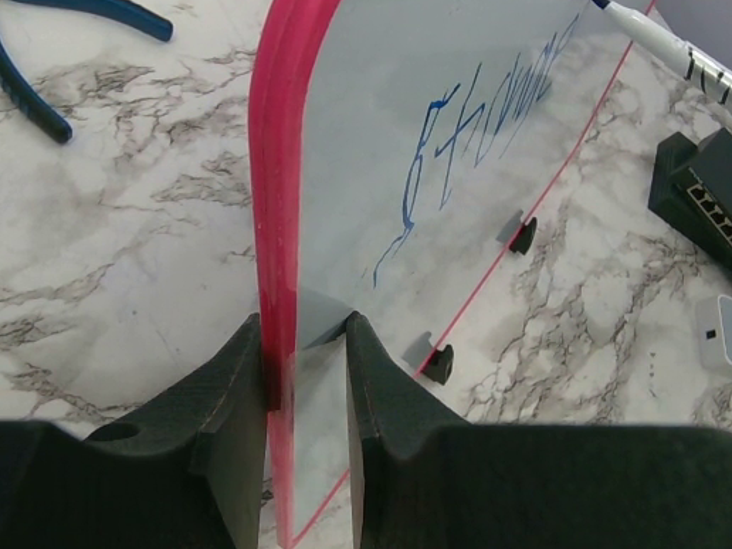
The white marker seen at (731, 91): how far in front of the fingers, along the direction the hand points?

Estimated 83 millimeters.

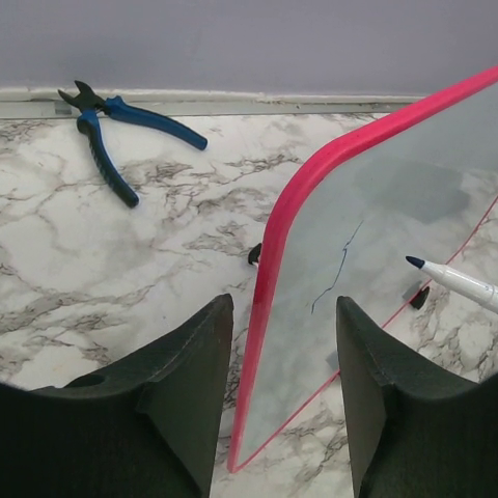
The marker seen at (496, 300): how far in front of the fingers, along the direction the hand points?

Estimated 5 millimeters.

